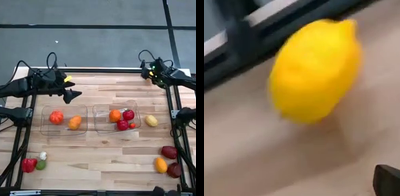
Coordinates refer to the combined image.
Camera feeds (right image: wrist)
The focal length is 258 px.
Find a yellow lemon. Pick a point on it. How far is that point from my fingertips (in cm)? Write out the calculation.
Where the fingertips would meet: pixel (292, 177), depth ≈ 10.9 cm
Yellow lemon: pixel (314, 68), depth ≈ 14.6 cm
Ahead = object depth − fingertip depth = 14.6 − 10.9 = 3.7 cm
Right of the fingertips ≈ 1.6 cm
Down from the fingertips ≈ -5.5 cm
Total distance = √(ahead² + right² + down²) = √(3.7² + 1.6² + (-5.5)²) = 6.8 cm
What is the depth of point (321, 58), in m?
0.146
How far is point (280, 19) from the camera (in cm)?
18.5
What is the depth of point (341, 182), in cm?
18.0
